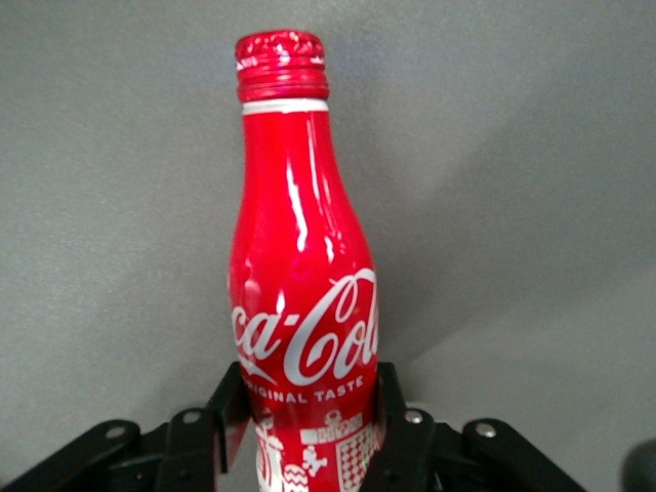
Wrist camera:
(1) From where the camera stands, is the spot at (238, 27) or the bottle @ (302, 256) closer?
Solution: the bottle @ (302, 256)
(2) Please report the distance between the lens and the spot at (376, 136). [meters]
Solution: about 0.157 meters
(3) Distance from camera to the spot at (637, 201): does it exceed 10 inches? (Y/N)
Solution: N
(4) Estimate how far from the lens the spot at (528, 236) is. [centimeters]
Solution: about 17.0 centimeters
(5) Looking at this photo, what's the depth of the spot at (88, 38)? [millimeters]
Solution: about 143 millimeters
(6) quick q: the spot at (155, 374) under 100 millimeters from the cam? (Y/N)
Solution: N
